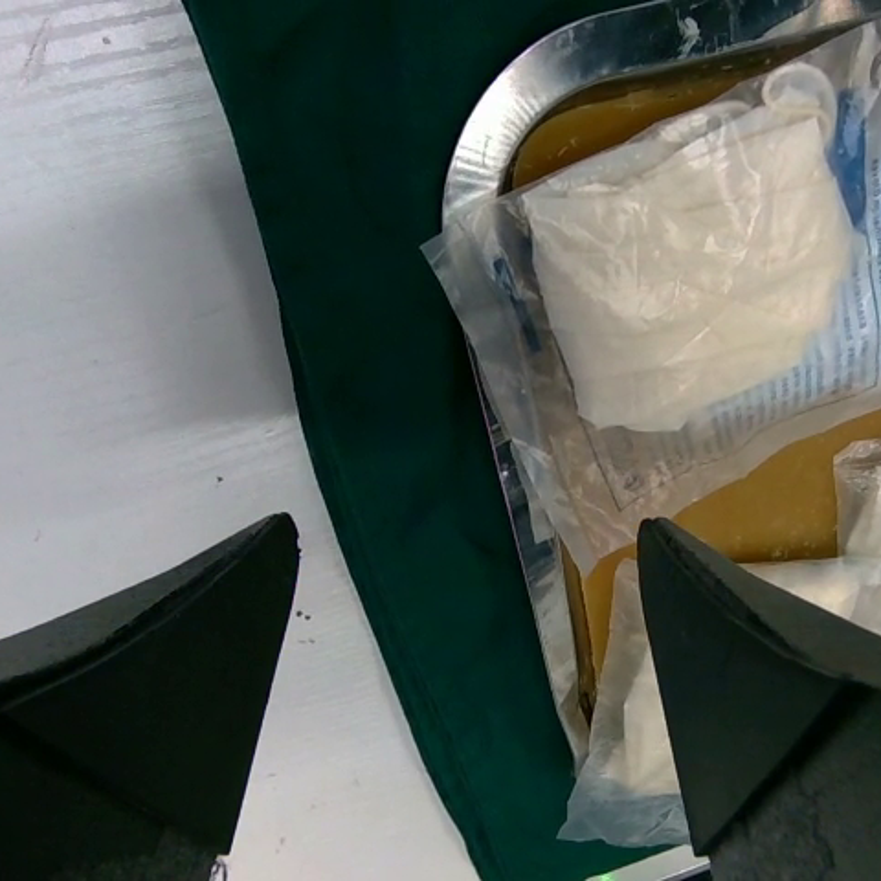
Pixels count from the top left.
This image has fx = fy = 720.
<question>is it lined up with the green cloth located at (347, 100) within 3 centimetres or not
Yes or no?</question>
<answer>No.</answer>
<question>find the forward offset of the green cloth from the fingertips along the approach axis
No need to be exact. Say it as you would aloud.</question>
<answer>Six centimetres.</answer>
